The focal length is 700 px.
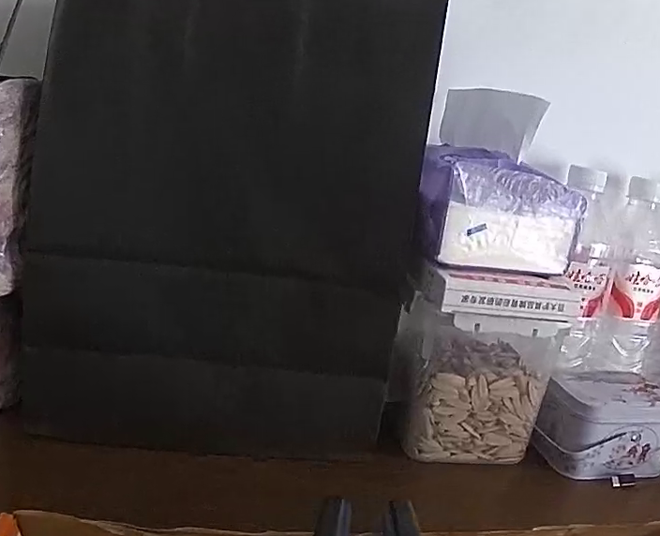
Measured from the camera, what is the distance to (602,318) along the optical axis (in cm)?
56.1

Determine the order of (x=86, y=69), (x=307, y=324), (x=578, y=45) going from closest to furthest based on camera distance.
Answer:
(x=86, y=69) < (x=307, y=324) < (x=578, y=45)

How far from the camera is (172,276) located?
448 mm

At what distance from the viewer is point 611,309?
559 millimetres

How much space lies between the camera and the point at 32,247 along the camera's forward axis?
1.423 ft

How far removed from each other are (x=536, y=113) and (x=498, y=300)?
0.406 ft

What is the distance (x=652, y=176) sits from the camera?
1.919 feet

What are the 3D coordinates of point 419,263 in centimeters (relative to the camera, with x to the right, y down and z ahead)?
(5.9, -0.3, 46.5)

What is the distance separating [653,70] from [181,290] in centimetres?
44.4

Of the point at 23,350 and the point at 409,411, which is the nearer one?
the point at 23,350

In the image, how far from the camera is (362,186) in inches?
17.46

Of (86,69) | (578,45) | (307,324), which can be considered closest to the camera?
(86,69)

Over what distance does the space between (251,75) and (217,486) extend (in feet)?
0.86

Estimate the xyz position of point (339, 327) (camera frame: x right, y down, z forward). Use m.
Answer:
(0.006, 0.039, 0.463)

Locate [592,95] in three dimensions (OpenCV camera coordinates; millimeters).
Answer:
(223, -153, 562)

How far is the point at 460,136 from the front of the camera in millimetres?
515

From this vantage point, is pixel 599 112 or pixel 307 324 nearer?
pixel 307 324

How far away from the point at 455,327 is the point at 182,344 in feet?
0.60

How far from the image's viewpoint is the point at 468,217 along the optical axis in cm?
43.4

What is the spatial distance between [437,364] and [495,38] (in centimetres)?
27.1

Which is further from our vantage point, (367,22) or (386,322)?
(386,322)

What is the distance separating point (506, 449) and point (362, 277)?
0.17 meters

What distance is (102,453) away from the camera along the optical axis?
1.480 ft
